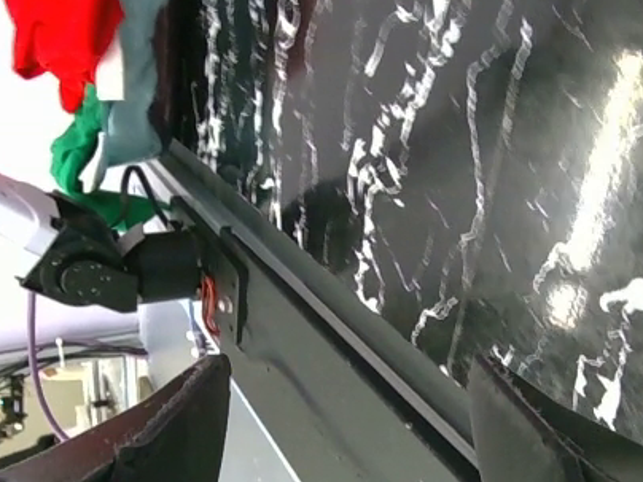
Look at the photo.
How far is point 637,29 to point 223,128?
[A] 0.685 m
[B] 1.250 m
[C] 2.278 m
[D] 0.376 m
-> D
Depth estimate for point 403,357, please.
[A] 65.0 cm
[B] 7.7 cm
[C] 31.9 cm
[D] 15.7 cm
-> C
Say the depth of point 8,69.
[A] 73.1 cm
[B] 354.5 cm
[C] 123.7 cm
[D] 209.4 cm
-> A
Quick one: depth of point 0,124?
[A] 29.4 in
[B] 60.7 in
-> A
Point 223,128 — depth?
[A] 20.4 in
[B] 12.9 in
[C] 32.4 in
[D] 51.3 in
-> A
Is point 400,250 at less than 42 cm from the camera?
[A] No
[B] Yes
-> B
